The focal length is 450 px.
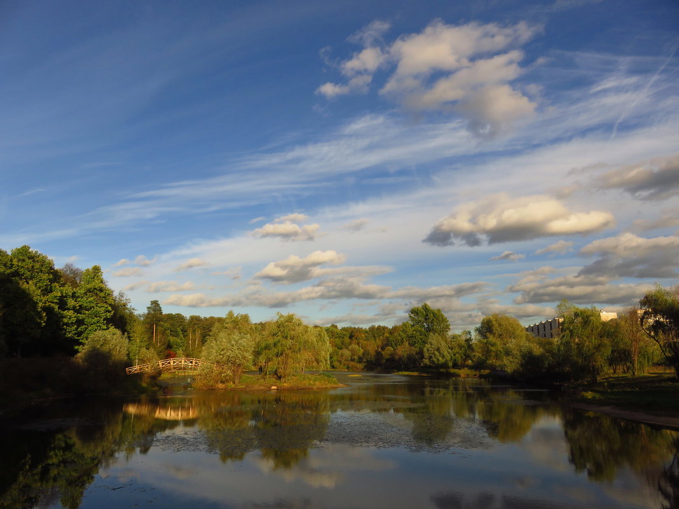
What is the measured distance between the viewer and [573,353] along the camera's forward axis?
51719 millimetres

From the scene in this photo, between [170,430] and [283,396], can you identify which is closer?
[170,430]

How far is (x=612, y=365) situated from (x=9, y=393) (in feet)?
205

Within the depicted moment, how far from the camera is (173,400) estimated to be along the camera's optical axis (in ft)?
157

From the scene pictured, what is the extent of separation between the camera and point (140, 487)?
17.4 meters

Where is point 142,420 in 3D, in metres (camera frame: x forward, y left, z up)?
(34.12, 15.03, -12.72)

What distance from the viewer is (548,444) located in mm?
24938

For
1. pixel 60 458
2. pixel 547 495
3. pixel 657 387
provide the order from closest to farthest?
pixel 547 495
pixel 60 458
pixel 657 387

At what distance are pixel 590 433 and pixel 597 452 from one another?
5.78 m

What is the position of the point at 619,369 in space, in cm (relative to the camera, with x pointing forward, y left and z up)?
(5553, -3480, -1430)

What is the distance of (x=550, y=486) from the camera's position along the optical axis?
17250 mm

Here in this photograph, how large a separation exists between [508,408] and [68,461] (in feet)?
110

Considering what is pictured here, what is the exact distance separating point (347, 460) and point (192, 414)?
813 inches

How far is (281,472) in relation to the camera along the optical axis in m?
19.3

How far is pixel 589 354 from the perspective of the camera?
50.2 meters

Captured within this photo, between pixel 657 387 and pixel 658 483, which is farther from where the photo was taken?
pixel 657 387

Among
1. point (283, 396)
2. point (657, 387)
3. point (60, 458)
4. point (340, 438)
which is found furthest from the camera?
point (283, 396)

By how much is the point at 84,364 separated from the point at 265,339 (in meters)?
20.7

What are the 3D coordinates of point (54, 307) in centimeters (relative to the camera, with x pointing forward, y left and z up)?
(5372, 3420, -634)

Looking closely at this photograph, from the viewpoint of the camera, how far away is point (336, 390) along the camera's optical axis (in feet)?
199

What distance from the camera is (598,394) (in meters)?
41.8

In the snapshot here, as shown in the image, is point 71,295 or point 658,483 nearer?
point 658,483

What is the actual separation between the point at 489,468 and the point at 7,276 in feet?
172
